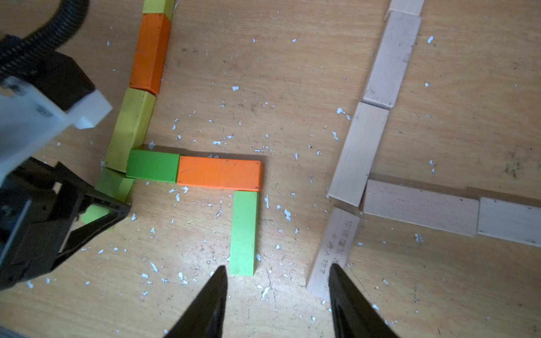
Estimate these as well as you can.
[request] Depth to point (95, 152), please. Use a full sentence.
[reply] Along the camera's viewing axis, point (95, 152) is 23.5 centimeters out.
[request] Which has the larger depth value, point (363, 287) or point (271, 15)? Use a full sentence.
[reply] In terms of distance to the camera, between point (363, 287) and point (271, 15) the larger belongs to point (271, 15).
[request] Which has the larger depth value, point (418, 84) or point (77, 79)? Use a full sentence.
[reply] In terms of distance to the camera, between point (418, 84) and point (77, 79) the larger belongs to point (418, 84).
[request] What distance separates point (395, 287) from the camera? Use a full sentence.
[reply] The depth of point (395, 287) is 17.2 centimeters.
[request] depth of point (266, 120)
Use a full sentence.
[reply] The range from the camera to point (266, 120) is 20.8 centimeters.
